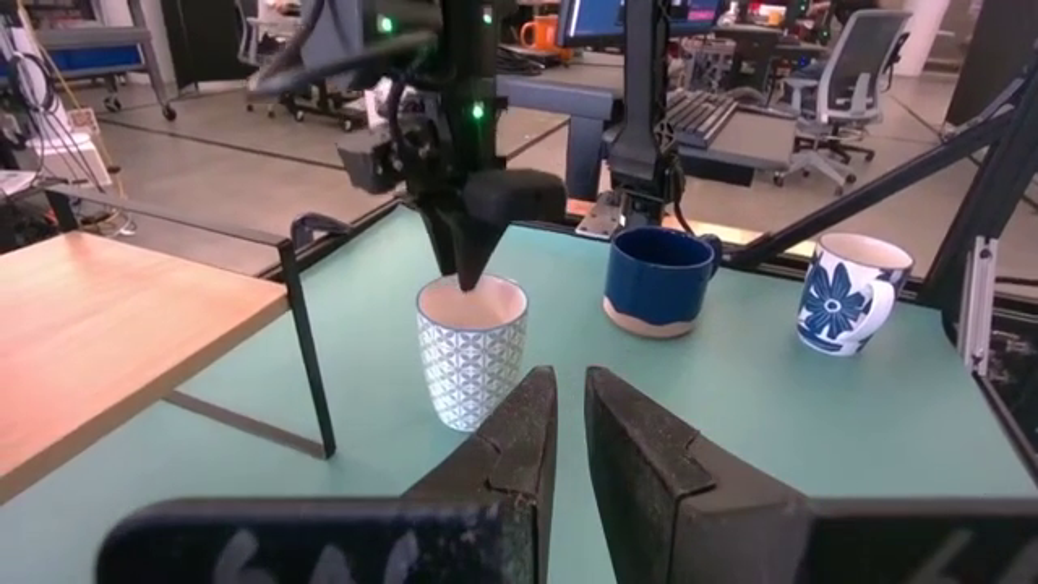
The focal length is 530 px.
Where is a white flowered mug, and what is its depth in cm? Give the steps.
Location: (844, 292)
Endpoints: (829, 354), (871, 237)
Size in the image = √((871 - 829)² + (354 - 237)²) = 124 px
Physical size ≈ 12.5 cm
Distance = focal length · physical size / size in the image = 530 · 12.5 / 124 = 53.4 cm
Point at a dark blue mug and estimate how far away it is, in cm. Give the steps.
Location: (657, 281)
Endpoints: (607, 275), (705, 288)
Size in the image = √((705 - 607)² + (288 - 275)²) = 99 px
Physical size ≈ 9.9 cm
Distance = focal length · physical size / size in the image = 530 · 9.9 / 99 = 53.0 cm
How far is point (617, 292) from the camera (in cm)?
55.0
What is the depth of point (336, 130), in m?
4.58
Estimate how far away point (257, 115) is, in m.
4.88
